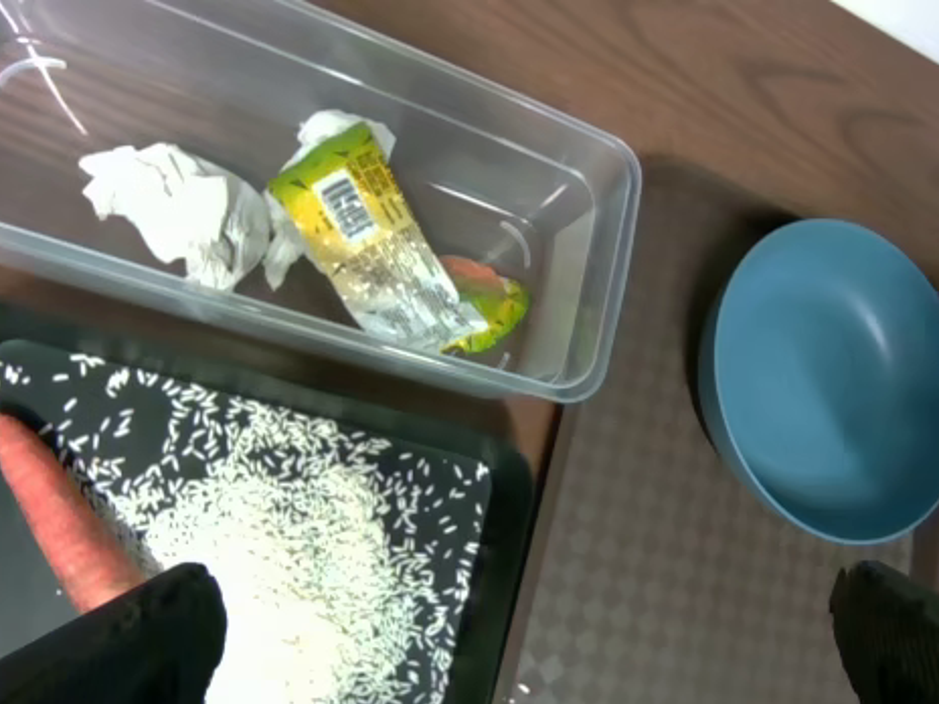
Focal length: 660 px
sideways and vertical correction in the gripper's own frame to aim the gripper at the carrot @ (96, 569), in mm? 185 mm left / 131 mm down
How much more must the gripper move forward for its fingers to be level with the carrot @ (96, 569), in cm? 14.2 cm
